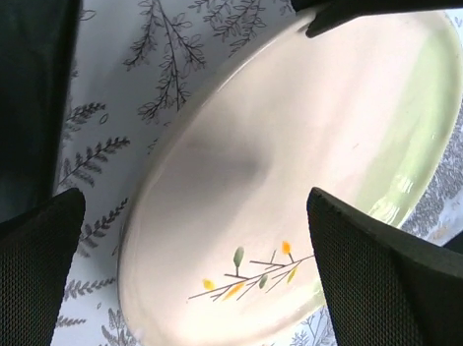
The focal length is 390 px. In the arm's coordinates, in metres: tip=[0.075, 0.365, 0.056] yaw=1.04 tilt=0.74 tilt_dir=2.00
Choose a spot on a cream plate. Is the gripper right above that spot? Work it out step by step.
Cream plate: pixel (345, 112)
Spot straight below the gripper: (186, 190)
Error right in the picture ≈ 0.089 m
Error up in the picture ≈ 0.023 m
Picture right, in the arm's axes = (cos(yaw), sin(yaw)) = (cos(1.04), sin(1.04)) = (0.506, 0.862)
Picture up, in the arm's axes = (-sin(yaw), cos(yaw)) = (-0.862, 0.506)
Move = error right × picture right + error up × picture up = 0.089 × (0.506, 0.862) + 0.023 × (-0.862, 0.506) = (0.025, 0.088) m
Target = tip + move = (0.075, 0.365) + (0.025, 0.088) = (0.100, 0.453) m
Length of the move = √(0.025² + 0.088²) = 0.091 m
Lined up (within 0.02 m)? 0.091 ≥ 0.02, so no
